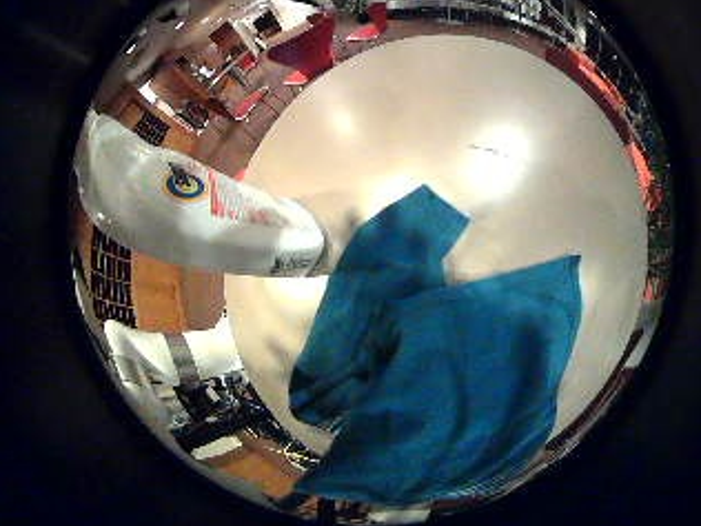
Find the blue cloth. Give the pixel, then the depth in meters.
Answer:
(449, 362), 0.079 meters

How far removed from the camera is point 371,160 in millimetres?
163

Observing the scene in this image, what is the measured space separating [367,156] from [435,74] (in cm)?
20.8

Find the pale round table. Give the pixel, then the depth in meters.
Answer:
(440,132), 0.133 meters

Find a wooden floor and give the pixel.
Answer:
[163,294]

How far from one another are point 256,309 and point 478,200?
287mm

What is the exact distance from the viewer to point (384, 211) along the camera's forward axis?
0.128 meters

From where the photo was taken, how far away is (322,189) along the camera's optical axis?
0.602 feet

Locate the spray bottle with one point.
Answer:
(202, 214)

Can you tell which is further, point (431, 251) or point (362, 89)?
point (362, 89)

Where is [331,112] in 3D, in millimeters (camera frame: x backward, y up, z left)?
(-192, 229, 38)

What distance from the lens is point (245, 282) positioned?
22.3cm

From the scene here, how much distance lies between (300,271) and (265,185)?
164 millimetres

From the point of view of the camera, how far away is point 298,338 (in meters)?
0.185

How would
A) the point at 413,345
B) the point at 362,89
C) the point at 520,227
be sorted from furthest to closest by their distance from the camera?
the point at 362,89 > the point at 520,227 > the point at 413,345

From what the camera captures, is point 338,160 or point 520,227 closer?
point 520,227

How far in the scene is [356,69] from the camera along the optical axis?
0.608ft

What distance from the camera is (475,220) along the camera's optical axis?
0.406ft

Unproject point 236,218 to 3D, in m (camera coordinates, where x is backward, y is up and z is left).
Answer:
(-0.085, 0.022, 0.067)

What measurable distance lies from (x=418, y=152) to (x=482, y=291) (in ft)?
0.505

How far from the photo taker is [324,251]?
17.8 cm
